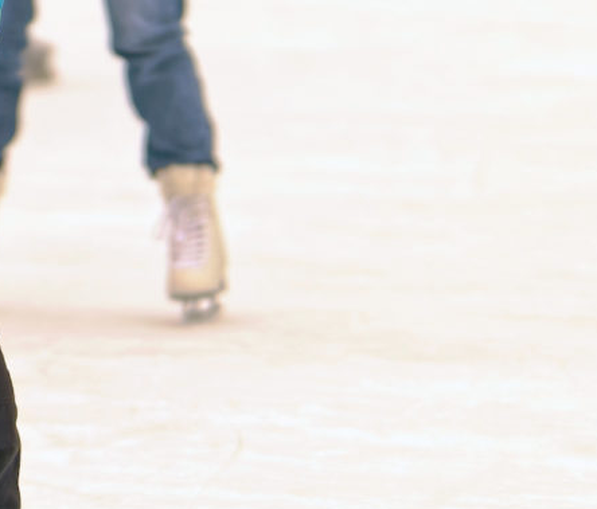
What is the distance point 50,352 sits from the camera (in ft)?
32.8

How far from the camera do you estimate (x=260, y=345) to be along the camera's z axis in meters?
10.2

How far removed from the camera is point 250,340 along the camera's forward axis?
1024 cm

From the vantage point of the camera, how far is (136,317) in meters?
10.6

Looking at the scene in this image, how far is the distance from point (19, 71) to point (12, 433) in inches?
171

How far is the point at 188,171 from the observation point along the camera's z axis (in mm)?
10536

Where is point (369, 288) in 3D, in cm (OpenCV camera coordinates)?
(15, 7, 1107)

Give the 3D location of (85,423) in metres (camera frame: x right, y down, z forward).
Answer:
(-0.36, 0.29, 9.03)

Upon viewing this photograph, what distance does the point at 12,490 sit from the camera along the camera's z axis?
20.3 ft

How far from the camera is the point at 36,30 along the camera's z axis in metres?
17.5

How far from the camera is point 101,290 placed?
11.1 metres

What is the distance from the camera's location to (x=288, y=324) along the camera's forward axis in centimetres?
1050

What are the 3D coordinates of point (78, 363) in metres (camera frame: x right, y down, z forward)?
(-0.41, 0.20, 9.84)
